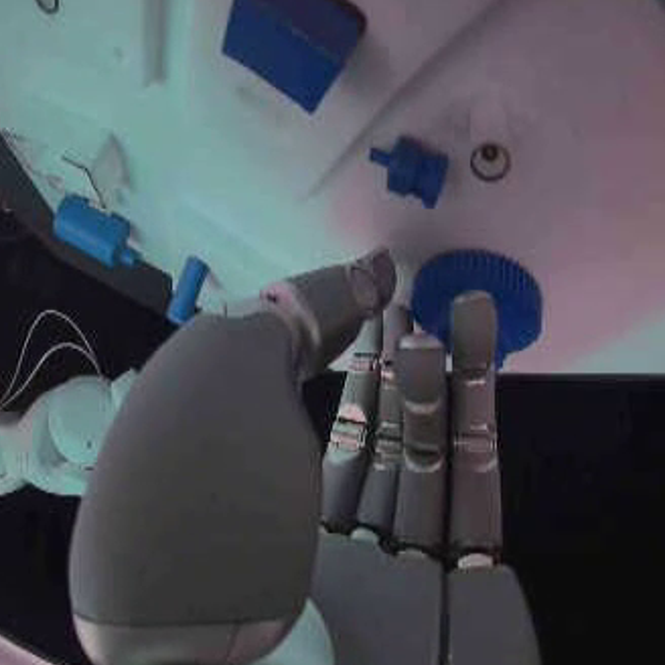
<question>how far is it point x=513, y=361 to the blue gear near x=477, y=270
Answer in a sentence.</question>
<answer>The distance is about 81mm.</answer>
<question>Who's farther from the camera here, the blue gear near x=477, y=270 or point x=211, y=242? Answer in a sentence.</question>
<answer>Point x=211, y=242 is farther.</answer>
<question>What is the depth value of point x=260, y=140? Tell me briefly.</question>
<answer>Looks like 85mm.</answer>
